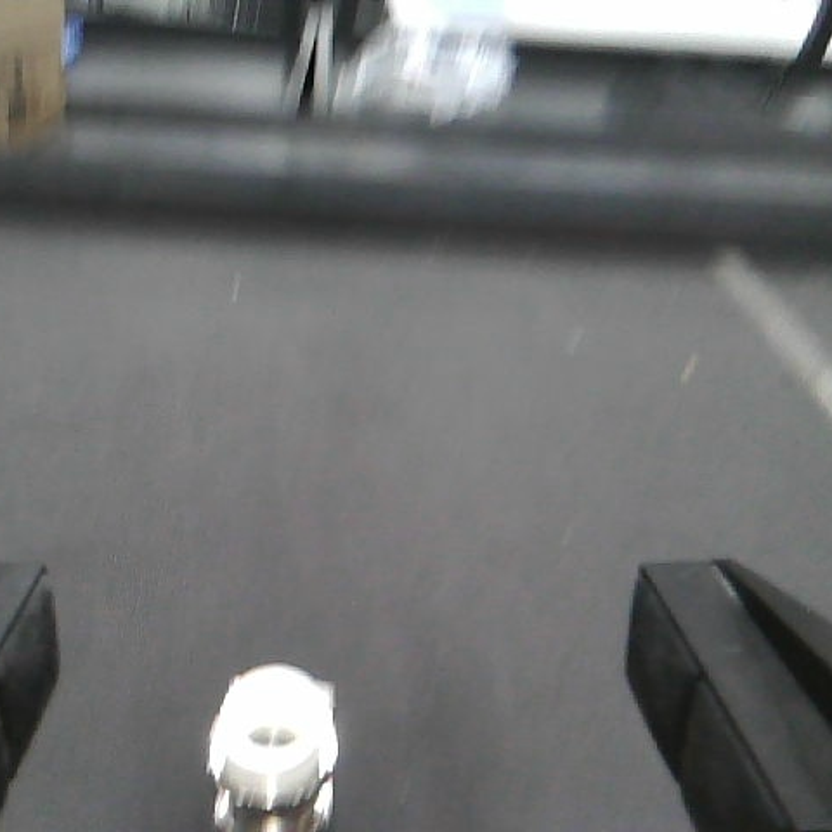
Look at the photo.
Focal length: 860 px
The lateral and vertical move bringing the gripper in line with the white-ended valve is twenty-two millimetres left and one hundred seventy-three millimetres down.
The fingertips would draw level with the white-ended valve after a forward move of one hundred sixty millimetres.
